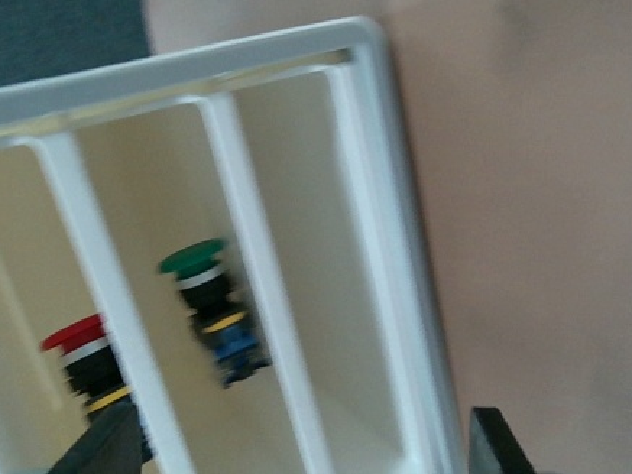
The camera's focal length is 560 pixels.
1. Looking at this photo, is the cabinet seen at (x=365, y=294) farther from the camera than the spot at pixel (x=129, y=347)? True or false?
true
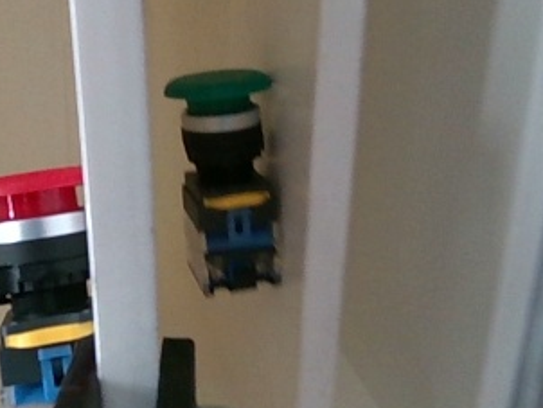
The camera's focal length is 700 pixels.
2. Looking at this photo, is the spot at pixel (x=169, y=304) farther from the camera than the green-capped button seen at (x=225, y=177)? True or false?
true
